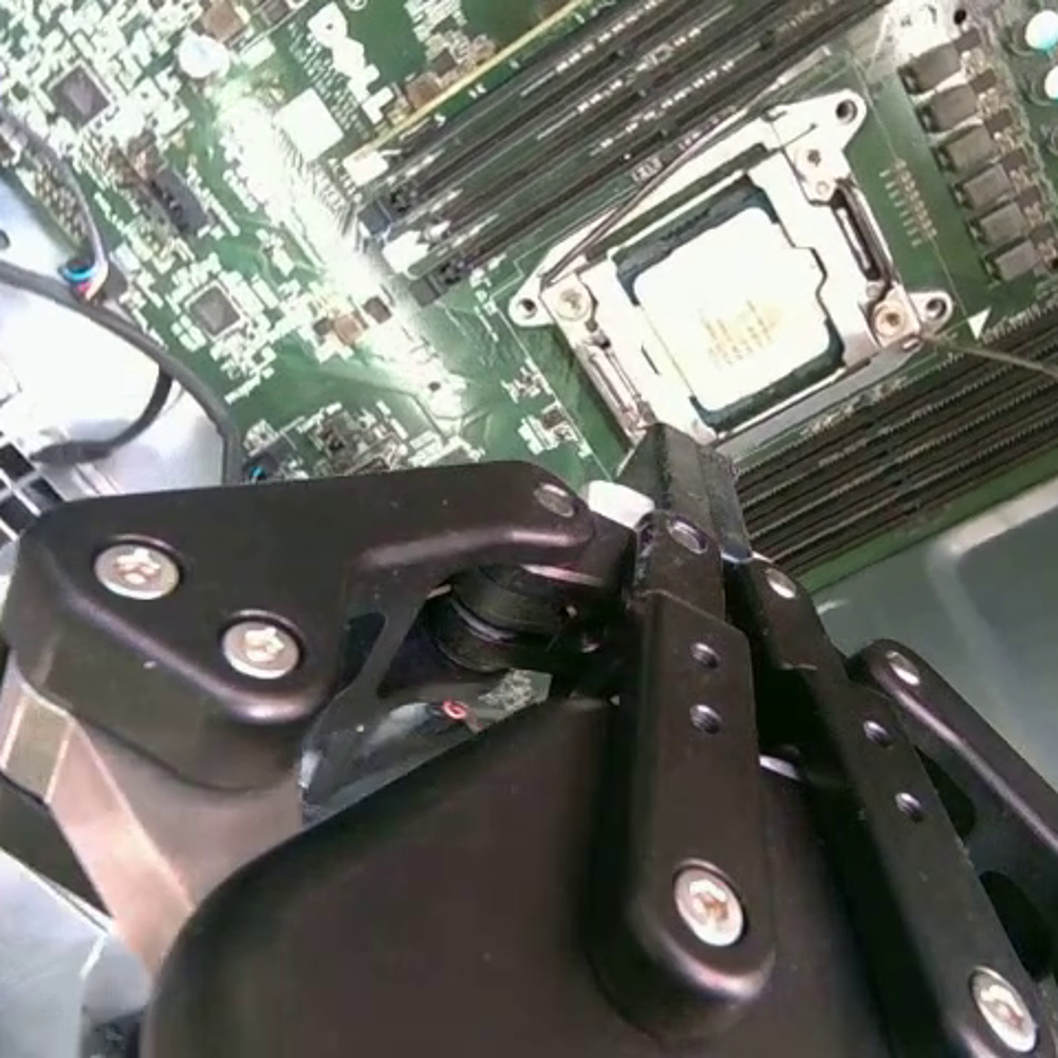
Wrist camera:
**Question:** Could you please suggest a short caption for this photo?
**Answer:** Robotic gripper over a green motherboard

**Question:** Depth of the cpu at (739, 318) from the viewer (cm)?
**Answer:** 23.1 cm

**Question:** Planning a pinch grasp on the cpu at (739, 318): how wide is it (cm)?
**Answer:** 4.5 cm

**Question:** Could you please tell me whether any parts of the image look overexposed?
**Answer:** Yes, there are bright, washed-out areas, including the shiny top of the processor and part of the board to its left.

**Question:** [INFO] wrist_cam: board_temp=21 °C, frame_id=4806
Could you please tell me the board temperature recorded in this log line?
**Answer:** The recorded board temperature is 21 °C.

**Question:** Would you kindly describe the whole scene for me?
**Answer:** A black mechanical gripper with several visible screws reaches in from the bottom of the view. Beyond it is a green circuit board with a processor held in a metal socket frame, flanked by rows of long dark slots. Some dark cables and bright metal surfaces can be seen at the left.

